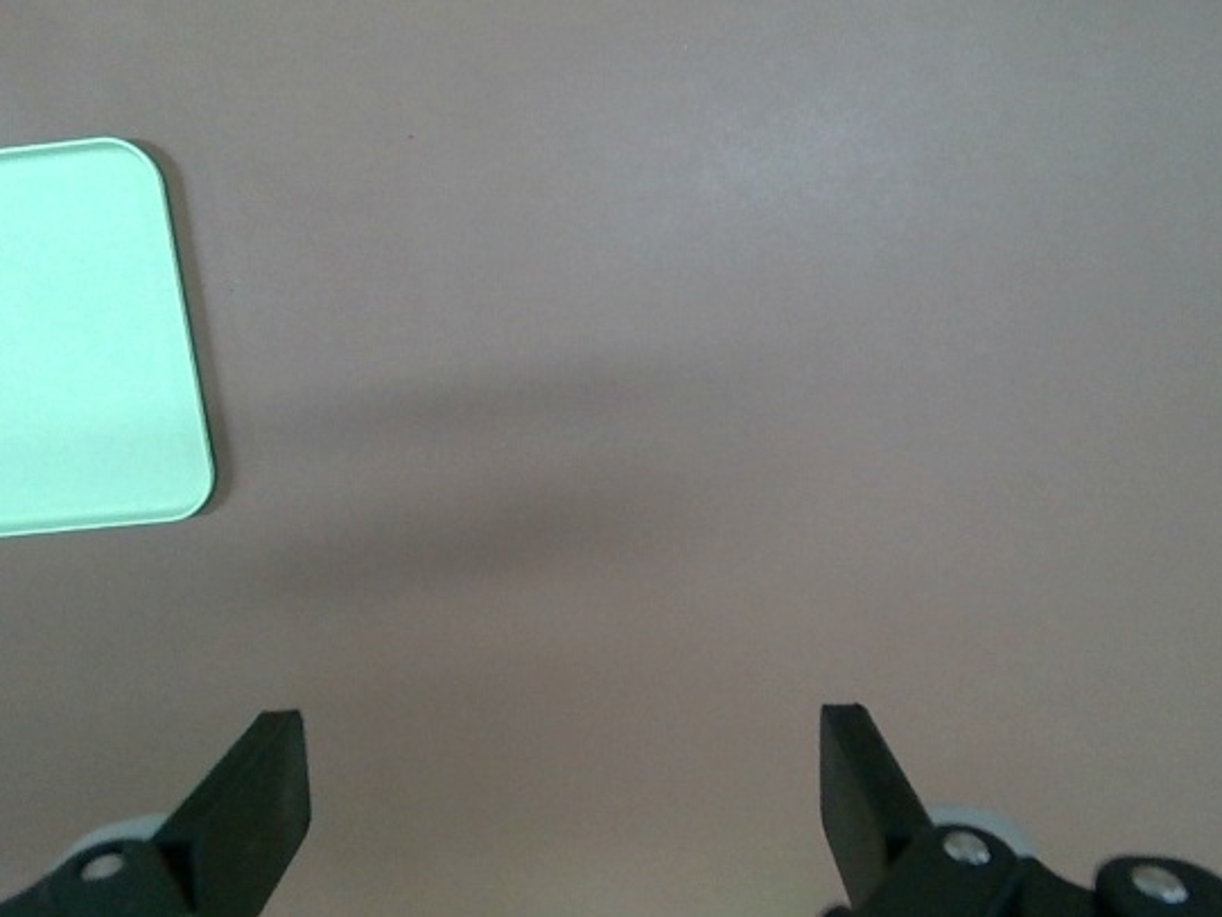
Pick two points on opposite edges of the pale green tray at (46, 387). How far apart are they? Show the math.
Physical span ≈ 26.5 cm
Edges: (20, 150), (56, 528)
Span in pixels = √((56 - 20)² + (528 - 150)²) = 380 px
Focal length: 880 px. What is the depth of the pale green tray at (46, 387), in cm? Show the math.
Distance = focal length × physical span / span in pixels = 880 × 26.5 / 380 = 61.4 cm
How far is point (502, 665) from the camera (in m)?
0.64
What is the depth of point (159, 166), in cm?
58.9
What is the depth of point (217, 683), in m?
0.65
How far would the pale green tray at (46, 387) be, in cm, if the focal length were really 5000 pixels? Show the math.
Distance = focal length × physical span / span in pixels = 5000 × 26.5 / 380 = 348.7 cm
